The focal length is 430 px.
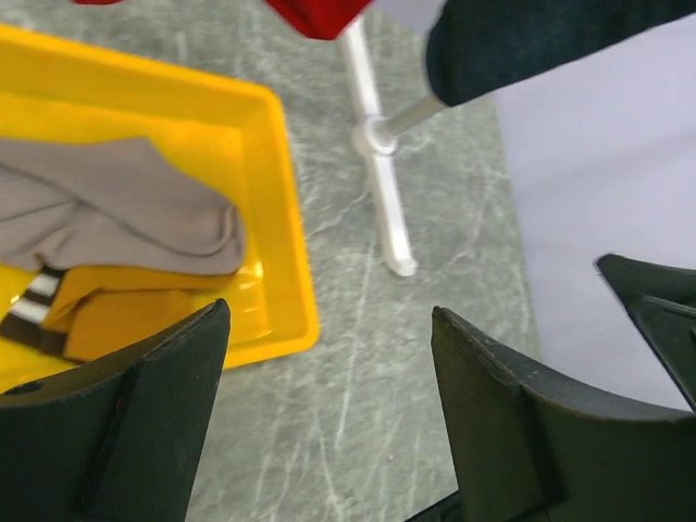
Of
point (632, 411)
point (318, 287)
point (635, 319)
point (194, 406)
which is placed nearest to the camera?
point (632, 411)

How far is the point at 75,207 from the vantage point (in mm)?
318

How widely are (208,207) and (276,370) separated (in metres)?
0.170

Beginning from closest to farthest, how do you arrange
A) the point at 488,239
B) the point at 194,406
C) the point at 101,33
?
1. the point at 194,406
2. the point at 101,33
3. the point at 488,239

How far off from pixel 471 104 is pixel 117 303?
27.90 inches

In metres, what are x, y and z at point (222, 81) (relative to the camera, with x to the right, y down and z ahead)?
(-0.109, -0.161, 0.373)

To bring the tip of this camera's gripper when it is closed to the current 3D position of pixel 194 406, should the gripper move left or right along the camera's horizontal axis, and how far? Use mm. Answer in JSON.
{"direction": "left", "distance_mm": 36}

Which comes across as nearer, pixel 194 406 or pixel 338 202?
pixel 194 406

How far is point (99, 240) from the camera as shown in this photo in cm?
31.4

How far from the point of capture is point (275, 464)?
1.308 ft

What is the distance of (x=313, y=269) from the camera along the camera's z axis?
0.474m

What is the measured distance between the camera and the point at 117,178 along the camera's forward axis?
0.339m

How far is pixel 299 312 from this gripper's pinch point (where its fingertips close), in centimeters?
24.2

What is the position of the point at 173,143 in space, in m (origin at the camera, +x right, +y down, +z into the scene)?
(-0.160, -0.112, 0.391)

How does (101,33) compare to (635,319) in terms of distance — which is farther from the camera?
(101,33)

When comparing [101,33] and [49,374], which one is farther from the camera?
[101,33]

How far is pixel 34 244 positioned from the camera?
29.6 cm

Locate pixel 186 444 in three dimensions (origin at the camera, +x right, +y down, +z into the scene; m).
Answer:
(-0.043, 0.048, 0.113)

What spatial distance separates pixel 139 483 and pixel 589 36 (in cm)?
31.7

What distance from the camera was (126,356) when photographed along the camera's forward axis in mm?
96

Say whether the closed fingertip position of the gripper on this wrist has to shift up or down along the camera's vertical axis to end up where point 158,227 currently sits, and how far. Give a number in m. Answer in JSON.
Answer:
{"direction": "up", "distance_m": 0.047}

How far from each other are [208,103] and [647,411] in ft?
1.325

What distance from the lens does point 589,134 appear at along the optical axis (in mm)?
762

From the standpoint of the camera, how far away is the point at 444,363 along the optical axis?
5.15 inches

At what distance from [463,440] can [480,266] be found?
2.050ft

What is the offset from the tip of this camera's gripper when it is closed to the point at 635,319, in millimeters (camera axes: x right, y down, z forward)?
(180, 16, 104)

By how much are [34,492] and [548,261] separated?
0.865 meters
